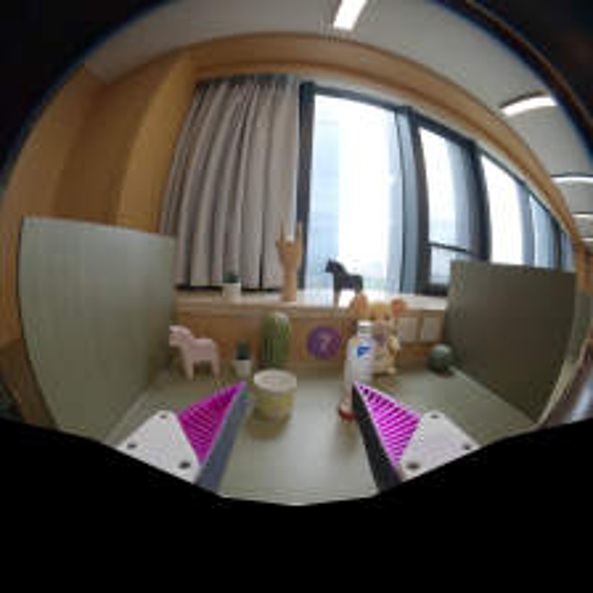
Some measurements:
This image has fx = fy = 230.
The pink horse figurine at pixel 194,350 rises 15 centimetres from the table.
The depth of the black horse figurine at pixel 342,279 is 80 centimetres.
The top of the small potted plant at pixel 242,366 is 10 centimetres above the table.
